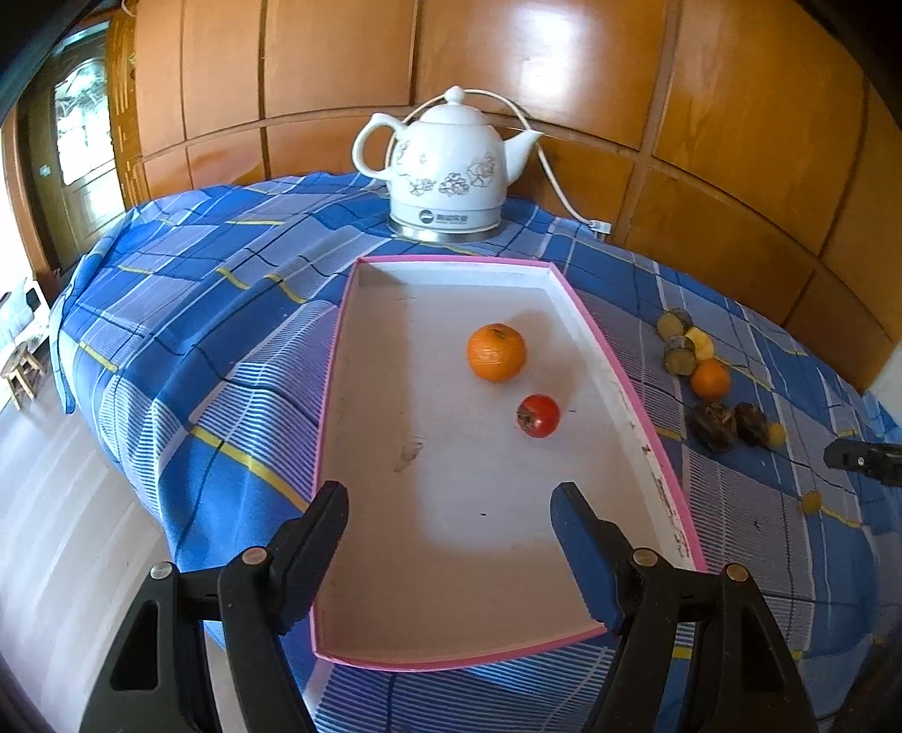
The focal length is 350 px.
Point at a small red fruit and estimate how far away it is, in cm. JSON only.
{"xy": [536, 413], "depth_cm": 19.3}
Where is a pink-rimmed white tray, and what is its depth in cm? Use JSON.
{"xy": [449, 571], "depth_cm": 15.3}
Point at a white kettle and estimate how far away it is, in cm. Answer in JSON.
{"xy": [449, 174], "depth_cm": 33.1}
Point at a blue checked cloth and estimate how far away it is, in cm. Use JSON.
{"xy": [195, 322], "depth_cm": 26.3}
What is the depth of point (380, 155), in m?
0.538
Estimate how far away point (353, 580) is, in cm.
14.4
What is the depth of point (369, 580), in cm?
14.5
